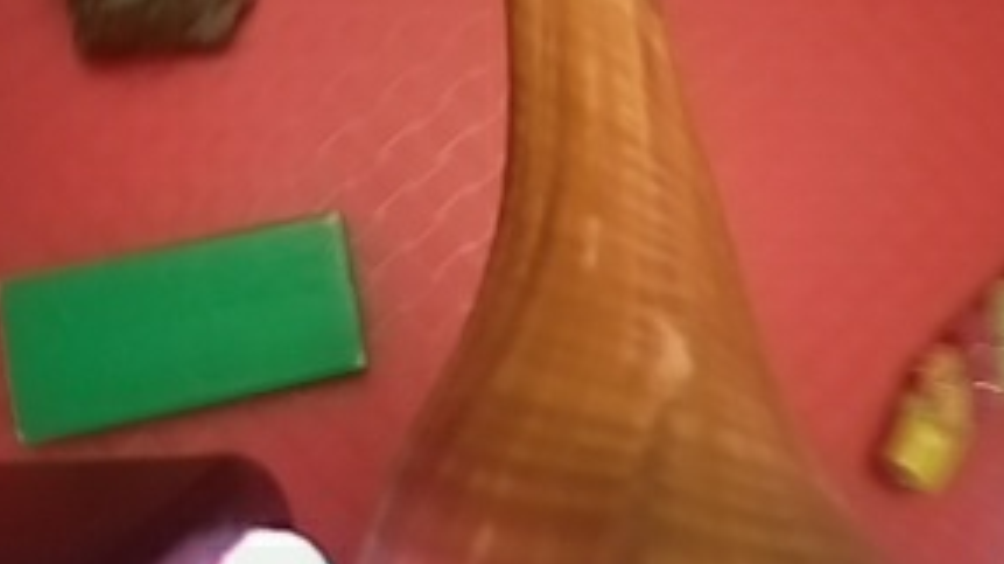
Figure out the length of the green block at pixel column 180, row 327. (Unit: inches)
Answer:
2.4 in.
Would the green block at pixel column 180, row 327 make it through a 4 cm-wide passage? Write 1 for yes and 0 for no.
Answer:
1
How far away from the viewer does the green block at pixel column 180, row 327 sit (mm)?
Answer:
201 mm.
